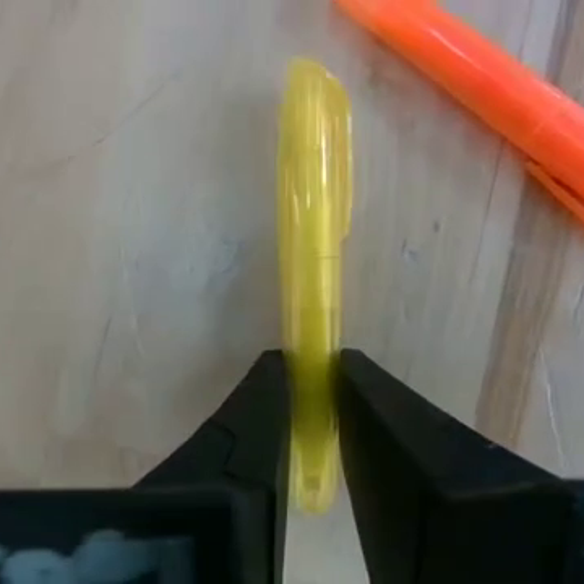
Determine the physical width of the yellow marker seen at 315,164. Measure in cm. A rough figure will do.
1 centimetre
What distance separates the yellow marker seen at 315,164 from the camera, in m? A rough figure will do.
0.10 metres
